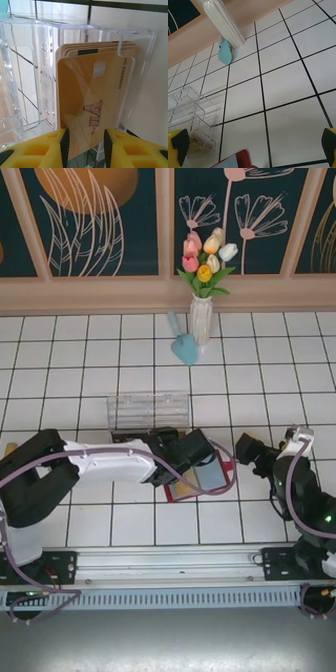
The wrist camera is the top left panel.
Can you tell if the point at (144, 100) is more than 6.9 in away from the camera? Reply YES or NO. NO
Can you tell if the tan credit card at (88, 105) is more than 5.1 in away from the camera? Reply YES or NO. NO
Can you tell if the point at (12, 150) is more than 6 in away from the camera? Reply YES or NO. NO
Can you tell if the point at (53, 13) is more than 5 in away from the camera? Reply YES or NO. YES
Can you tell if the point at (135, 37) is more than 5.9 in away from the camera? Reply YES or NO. NO
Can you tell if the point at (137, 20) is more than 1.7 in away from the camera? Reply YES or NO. YES
